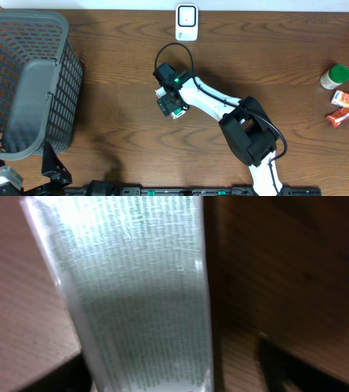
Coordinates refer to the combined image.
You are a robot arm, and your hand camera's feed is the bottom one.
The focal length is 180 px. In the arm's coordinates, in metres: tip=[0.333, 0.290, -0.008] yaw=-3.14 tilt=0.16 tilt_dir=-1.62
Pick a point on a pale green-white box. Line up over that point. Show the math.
Pale green-white box: pixel (136, 294)
Where the gripper would land: (172, 358)
Error right in the image ~ -0.017 m
Error up in the image ~ 0.037 m
Image right, in the arm's axes = (cos(yaw), sin(yaw)) = (cos(-3.14), sin(-3.14)) = (-1.000, -0.002)
Image up, in the arm's axes = (-sin(yaw), cos(yaw)) = (0.002, -1.000)
Move = error right * image right + error up * image up = -0.017 * (-1.000, -0.002) + 0.037 * (0.002, -1.000) = (0.017, -0.037) m
Target = tip + move = (0.333, 0.290) + (0.017, -0.037) = (0.350, 0.253) m
Length of the move = sqrt(0.017**2 + (-0.037)**2) = 0.041 m
Lined up before moving (within 0.02 m)? 0.041 >= 0.02, so no
